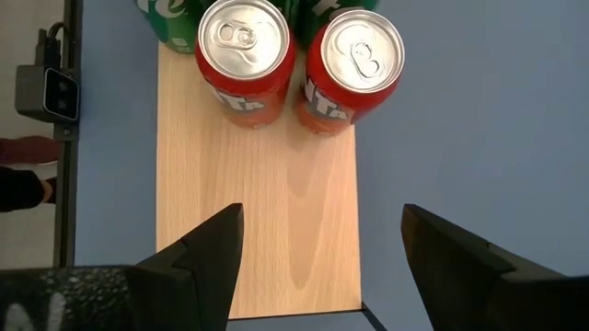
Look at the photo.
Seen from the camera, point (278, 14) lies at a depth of 18 centimetres.
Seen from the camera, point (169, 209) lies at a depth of 28 centimetres.
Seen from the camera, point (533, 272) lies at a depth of 6 centimetres.
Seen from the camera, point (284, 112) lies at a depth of 30 centimetres.
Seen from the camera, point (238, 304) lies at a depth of 27 centimetres.
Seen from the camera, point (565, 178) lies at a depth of 38 centimetres.
